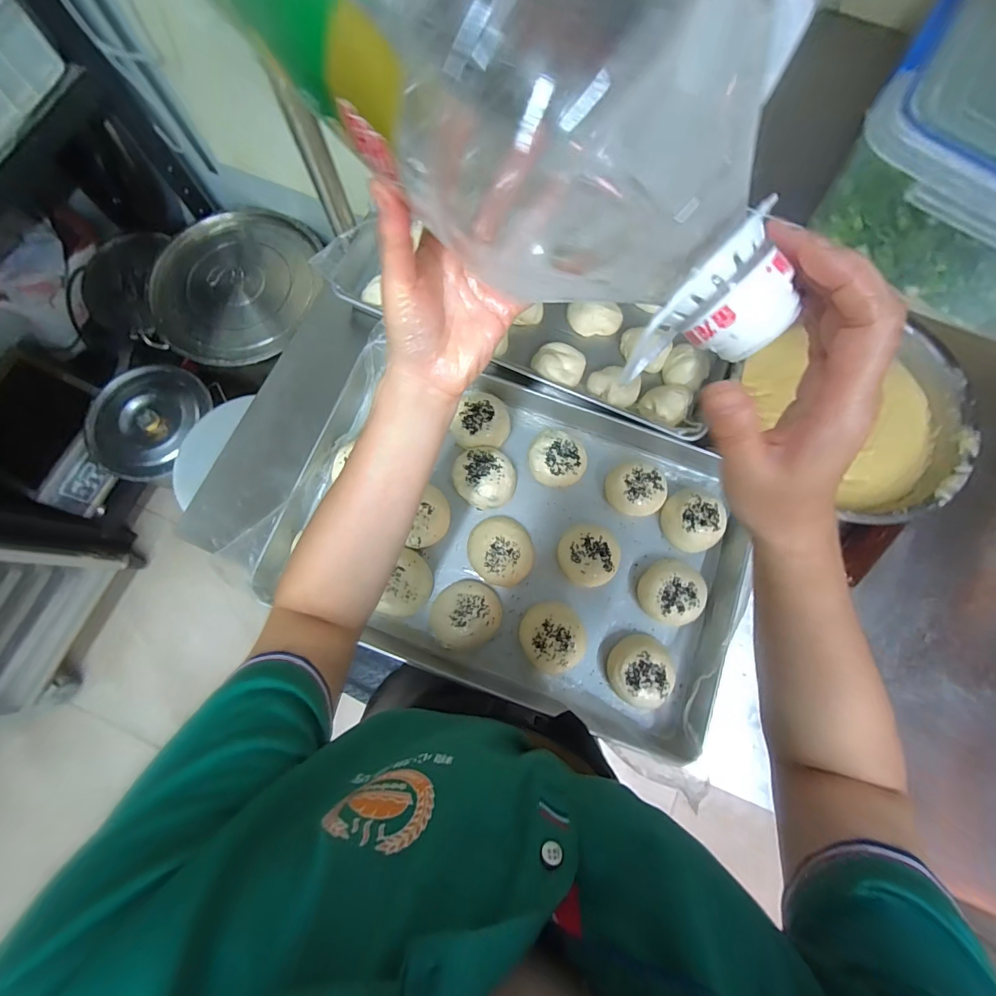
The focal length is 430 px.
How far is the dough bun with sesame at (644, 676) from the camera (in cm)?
55.4
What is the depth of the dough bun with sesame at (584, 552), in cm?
58.9
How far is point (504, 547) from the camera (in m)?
0.572
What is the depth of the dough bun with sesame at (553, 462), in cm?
61.6
